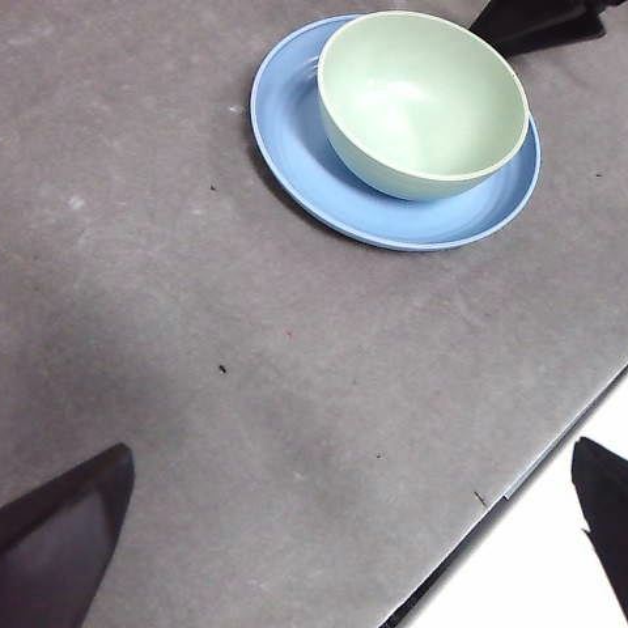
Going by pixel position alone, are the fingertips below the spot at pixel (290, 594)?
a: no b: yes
a
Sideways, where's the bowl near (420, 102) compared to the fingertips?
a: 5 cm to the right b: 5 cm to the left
a
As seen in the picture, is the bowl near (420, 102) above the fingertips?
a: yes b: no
a
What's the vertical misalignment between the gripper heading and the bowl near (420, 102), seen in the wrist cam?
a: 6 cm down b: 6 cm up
b
